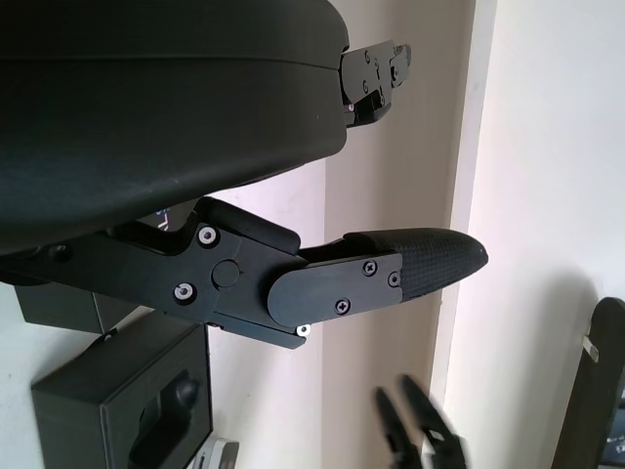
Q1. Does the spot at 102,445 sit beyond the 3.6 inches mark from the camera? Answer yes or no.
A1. yes

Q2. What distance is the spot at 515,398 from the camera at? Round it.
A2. The depth is 18 inches.

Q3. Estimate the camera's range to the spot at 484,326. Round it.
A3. Depth: 17 inches.

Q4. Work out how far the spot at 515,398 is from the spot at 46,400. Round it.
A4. It's about 19 inches.

